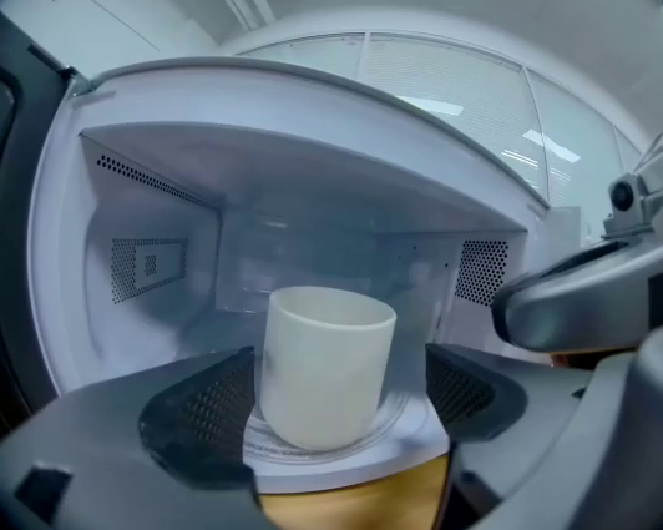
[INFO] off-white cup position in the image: column 323, row 363
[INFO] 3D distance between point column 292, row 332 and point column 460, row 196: 113mm
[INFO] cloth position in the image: not found
